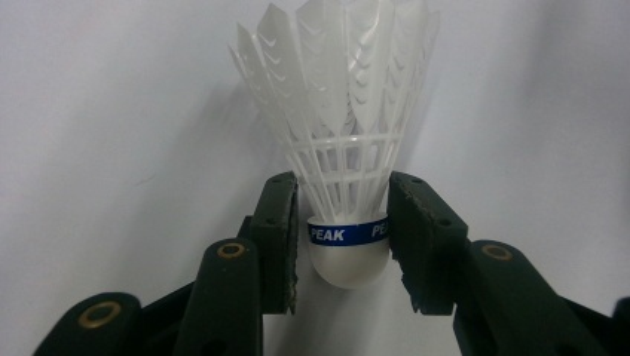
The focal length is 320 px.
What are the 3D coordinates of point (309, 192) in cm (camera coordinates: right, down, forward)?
(-0.1, 0.4, 8.6)

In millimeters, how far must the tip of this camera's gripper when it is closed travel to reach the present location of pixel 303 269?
30

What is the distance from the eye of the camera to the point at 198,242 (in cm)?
11.6

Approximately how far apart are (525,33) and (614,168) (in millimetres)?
69

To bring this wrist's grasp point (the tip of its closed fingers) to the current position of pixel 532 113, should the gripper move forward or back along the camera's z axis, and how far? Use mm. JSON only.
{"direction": "forward", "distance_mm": 22}

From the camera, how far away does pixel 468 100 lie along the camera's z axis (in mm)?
134

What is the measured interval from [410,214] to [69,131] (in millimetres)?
129

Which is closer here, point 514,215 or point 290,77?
point 290,77

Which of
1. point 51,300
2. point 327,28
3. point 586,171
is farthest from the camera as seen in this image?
point 586,171

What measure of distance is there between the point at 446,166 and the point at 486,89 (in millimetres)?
40

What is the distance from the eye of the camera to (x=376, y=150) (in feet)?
0.27

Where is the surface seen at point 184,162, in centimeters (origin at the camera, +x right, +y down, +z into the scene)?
(-4.9, -0.6, 12.2)

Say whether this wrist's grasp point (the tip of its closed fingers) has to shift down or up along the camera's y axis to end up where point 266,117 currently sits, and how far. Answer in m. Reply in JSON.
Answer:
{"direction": "up", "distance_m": 0.022}

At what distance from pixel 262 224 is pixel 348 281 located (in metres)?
0.03

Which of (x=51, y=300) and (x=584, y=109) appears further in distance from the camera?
(x=584, y=109)

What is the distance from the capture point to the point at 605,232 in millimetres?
125

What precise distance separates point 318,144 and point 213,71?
75mm

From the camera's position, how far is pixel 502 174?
0.419 feet

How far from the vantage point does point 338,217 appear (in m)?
0.09

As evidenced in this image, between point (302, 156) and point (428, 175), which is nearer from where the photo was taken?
point (302, 156)

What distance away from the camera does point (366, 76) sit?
0.07 metres

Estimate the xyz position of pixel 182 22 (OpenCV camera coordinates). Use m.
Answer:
(-0.056, -0.065, 0.135)

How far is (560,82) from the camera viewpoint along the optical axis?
0.455 ft

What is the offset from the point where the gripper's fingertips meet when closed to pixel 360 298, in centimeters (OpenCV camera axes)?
(0.6, 3.7, 0.2)

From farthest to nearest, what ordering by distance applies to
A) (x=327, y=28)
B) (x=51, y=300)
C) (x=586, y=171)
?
(x=586, y=171) → (x=51, y=300) → (x=327, y=28)

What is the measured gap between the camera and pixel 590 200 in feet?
0.42

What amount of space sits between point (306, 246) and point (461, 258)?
1.84 inches
